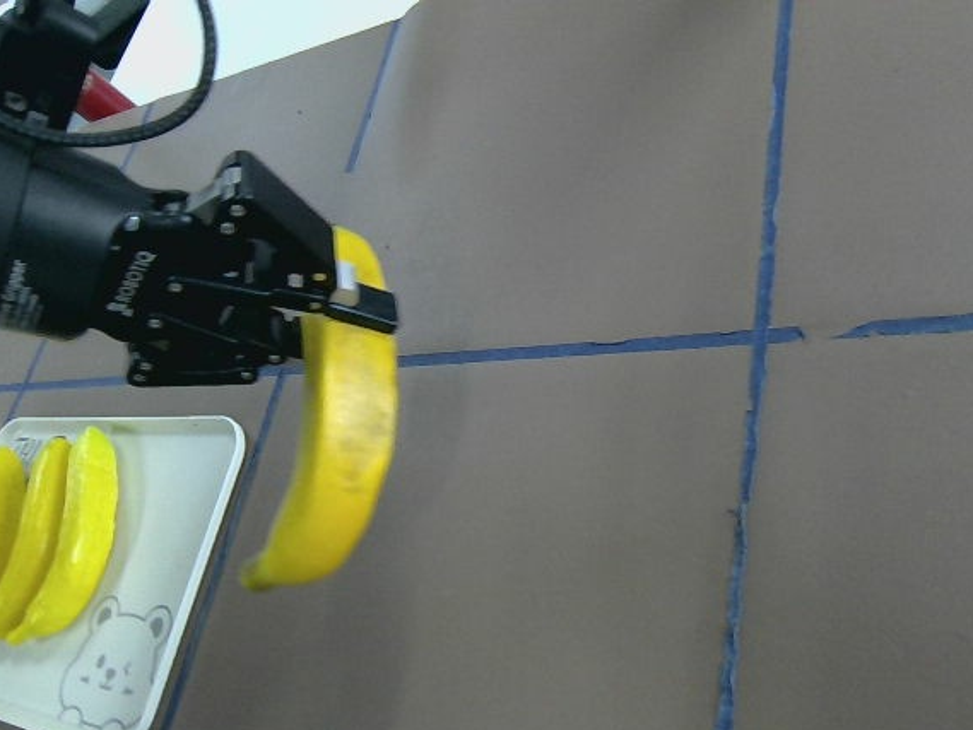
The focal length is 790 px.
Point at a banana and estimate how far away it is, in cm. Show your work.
Pixel: (88, 529)
Edges: (45, 634), (110, 442)
Apparent size = sqrt((110 - 45)^2 + (634 - 442)^2) = 203 px
Real size: about 17.1 cm
Depth = focal length * real size / apparent size = 790 * 17.1 / 203 = 66.5 cm
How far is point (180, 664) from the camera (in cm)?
58.7
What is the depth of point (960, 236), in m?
0.441
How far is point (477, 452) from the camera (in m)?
0.537
